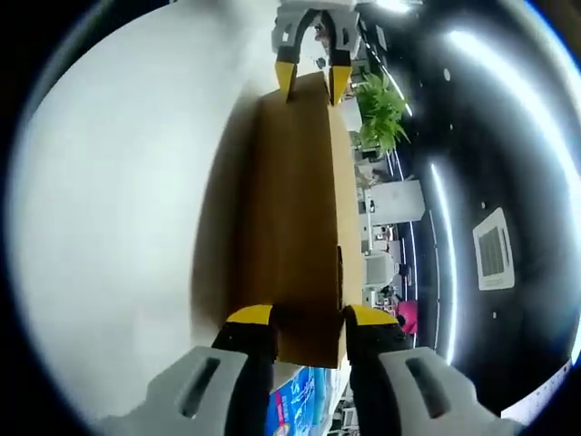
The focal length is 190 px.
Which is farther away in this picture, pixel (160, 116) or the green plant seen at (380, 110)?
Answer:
green plant seen at (380, 110)
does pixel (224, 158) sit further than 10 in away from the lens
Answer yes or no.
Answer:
No
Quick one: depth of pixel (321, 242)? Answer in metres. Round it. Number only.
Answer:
0.11
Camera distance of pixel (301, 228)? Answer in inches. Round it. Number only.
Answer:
5
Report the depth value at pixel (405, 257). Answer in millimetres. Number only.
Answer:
4468
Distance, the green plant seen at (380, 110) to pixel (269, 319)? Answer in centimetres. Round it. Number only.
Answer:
78
